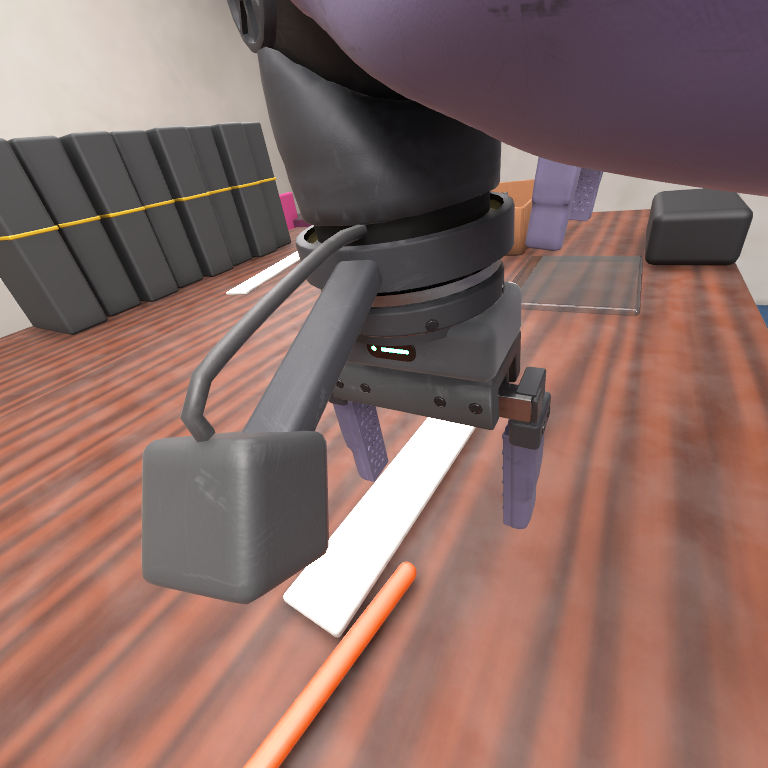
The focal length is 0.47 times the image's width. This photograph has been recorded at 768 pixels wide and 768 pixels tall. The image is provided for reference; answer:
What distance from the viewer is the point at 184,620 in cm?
26.4

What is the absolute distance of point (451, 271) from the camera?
0.332 ft

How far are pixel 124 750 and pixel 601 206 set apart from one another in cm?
268.3

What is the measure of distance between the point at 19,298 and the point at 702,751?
1238 mm

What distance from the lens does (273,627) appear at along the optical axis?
0.826 feet

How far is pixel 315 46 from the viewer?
0.083 metres

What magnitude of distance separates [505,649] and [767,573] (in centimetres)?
17.0

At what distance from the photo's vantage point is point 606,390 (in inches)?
16.11

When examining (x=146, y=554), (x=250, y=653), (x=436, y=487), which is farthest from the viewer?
(x=436, y=487)

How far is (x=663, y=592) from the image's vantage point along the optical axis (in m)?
0.236

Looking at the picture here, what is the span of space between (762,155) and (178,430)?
0.518 metres

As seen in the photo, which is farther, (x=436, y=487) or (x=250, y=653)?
(x=436, y=487)

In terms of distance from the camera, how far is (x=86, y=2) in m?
1.596

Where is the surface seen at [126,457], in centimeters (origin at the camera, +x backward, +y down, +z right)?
(-43.2, 8.3, -28.9)

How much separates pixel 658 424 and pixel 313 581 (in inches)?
13.02

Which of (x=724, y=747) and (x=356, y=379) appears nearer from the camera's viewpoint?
(x=356, y=379)

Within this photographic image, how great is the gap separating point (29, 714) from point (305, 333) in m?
0.319

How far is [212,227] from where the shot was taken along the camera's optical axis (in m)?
1.065

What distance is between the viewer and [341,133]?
0.089m

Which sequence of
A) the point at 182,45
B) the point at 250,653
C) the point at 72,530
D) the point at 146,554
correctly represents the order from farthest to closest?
1. the point at 182,45
2. the point at 72,530
3. the point at 250,653
4. the point at 146,554

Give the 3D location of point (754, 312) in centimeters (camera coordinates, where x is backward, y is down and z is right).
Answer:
(-50.1, -9.3, 48.2)

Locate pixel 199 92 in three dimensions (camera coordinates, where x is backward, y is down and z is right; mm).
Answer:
(-2050, -1552, -982)

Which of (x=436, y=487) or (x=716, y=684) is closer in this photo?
(x=716, y=684)
